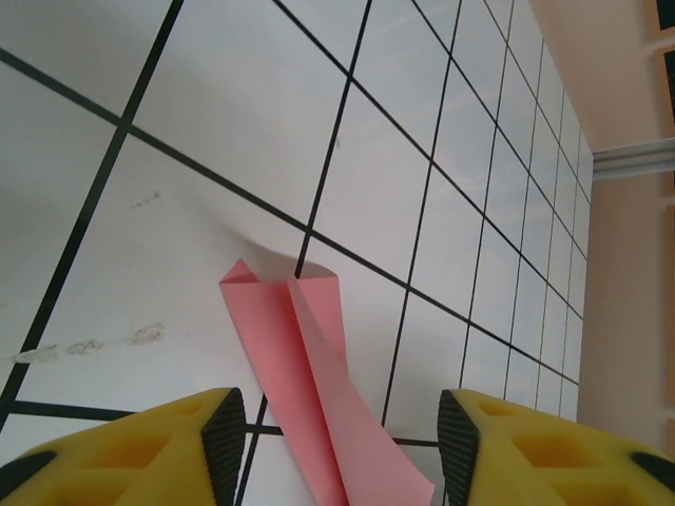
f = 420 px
Based on this photo, what's the distance between pixel [495, 245] and pixel [440, 318] (inches)? Tell me briefly.
Answer:
They're about 4.9 inches apart.
Based on this photo, what's the distance between pixel [365, 34] and pixel [68, 175] (inches)? Tell me briefly.
Answer:
They're about 7.7 inches apart.
Based on this photo, what's the distance between pixel [158, 183] and pixel [328, 98] (inches)? Tell me briefly.
Answer:
They're about 4.5 inches apart.
Depth to pixel [495, 245], please. I need it in inches. Tell me briefly.
Answer:
15.8 inches or so.
